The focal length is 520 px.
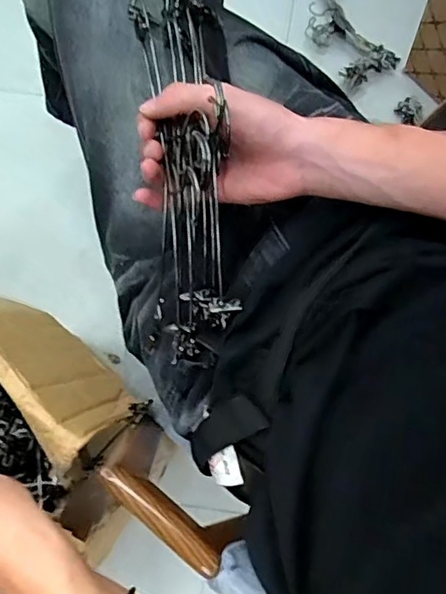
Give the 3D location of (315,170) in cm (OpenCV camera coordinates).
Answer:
(6.8, -9.3, 36.6)

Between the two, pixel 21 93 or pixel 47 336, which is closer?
pixel 47 336

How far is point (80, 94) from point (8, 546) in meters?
0.34

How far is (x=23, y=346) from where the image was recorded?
0.54 metres

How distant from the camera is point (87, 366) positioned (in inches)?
23.55

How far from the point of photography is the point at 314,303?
0.39 meters

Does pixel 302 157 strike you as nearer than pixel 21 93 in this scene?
Yes

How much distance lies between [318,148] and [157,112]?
0.12 m

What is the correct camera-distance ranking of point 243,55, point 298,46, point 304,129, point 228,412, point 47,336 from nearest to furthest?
point 304,129 → point 228,412 → point 243,55 → point 47,336 → point 298,46

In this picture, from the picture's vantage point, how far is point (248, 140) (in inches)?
14.20

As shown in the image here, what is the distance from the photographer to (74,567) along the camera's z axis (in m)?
0.38

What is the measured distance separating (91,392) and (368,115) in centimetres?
82.7

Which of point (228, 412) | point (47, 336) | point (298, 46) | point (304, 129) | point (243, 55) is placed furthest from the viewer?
point (298, 46)

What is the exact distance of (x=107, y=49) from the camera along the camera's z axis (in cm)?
42.8

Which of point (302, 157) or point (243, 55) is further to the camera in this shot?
point (243, 55)

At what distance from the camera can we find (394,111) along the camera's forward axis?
1009mm

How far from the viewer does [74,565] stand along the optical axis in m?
0.38

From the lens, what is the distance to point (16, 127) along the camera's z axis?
3.890 ft

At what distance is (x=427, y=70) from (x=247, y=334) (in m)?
0.84

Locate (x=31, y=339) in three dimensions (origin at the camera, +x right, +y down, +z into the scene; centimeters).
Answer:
(-19.0, 4.1, 56.2)

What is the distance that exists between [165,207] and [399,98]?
82.1cm

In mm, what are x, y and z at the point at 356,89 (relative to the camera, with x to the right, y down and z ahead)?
(281, -437, 1034)

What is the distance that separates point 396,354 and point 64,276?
0.89m
